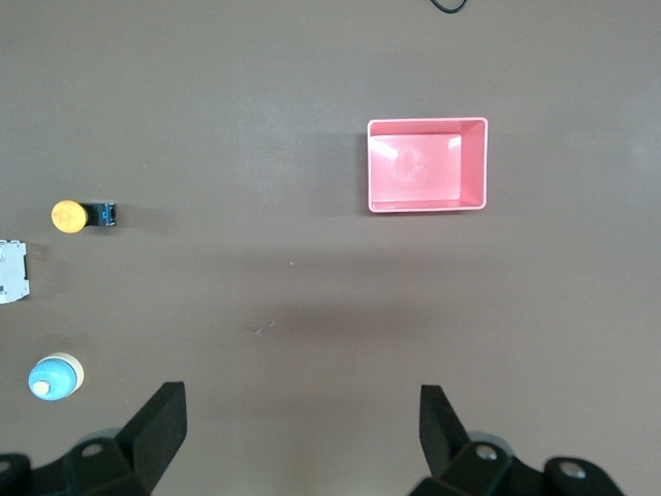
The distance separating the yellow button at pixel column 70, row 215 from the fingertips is forty-four centimetres.
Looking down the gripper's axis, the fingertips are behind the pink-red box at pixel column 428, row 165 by forty centimetres.
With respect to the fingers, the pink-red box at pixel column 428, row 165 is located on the right.
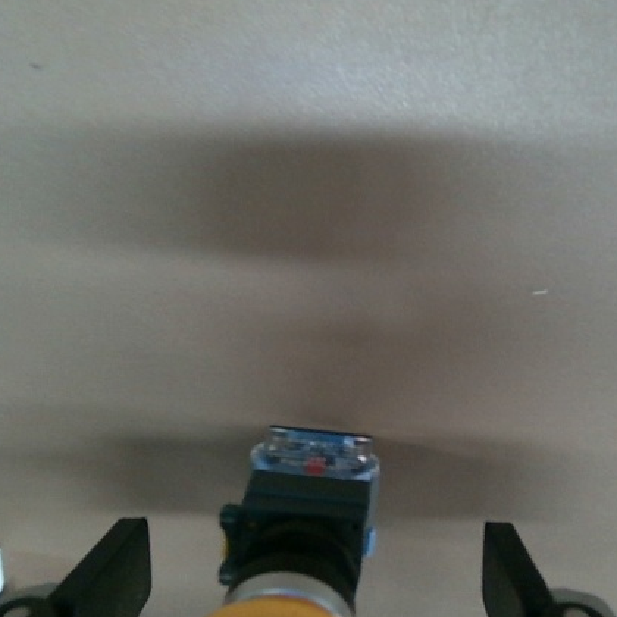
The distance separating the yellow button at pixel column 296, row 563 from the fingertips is four centimetres.
